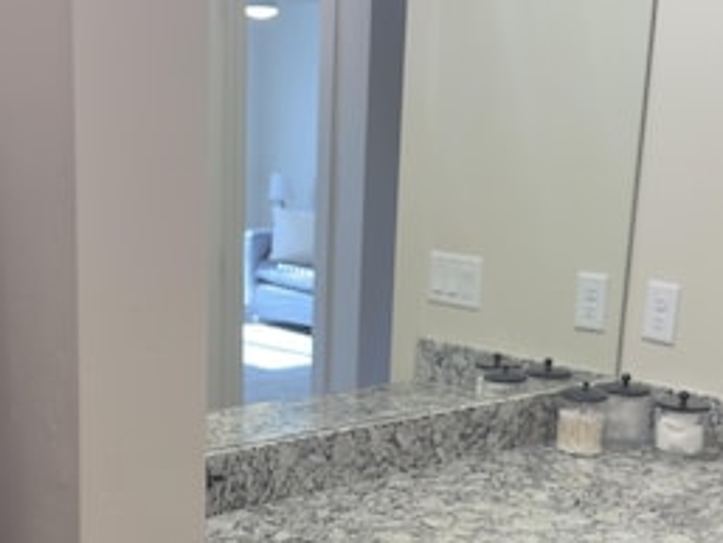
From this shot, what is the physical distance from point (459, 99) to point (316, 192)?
413 mm

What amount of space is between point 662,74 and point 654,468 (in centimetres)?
75

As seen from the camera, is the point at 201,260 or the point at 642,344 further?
the point at 642,344

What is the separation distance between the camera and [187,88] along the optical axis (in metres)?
1.08

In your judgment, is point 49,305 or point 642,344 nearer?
point 49,305

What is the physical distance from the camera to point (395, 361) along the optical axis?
2.34 m

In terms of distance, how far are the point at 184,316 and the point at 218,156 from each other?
861 mm

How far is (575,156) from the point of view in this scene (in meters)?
2.54

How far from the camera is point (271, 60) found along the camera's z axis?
1987 millimetres

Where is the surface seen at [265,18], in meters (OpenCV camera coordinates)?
(-0.15, -0.38, 1.97)

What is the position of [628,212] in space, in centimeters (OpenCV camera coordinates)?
(52, -11, 256)

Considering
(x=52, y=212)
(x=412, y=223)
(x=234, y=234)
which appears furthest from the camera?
(x=412, y=223)

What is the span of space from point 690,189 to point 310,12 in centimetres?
85

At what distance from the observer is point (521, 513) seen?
2012 millimetres

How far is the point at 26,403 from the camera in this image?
3.61ft

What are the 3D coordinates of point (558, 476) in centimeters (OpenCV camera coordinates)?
(35, 36, 224)

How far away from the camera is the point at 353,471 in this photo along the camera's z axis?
212cm

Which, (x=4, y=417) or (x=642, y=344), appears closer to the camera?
(x=4, y=417)

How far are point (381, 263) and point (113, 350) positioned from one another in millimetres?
1292

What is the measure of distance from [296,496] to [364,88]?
0.70 metres

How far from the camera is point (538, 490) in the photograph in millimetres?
2149

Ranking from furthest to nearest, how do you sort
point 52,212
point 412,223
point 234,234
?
1. point 412,223
2. point 234,234
3. point 52,212

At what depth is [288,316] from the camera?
6.86ft
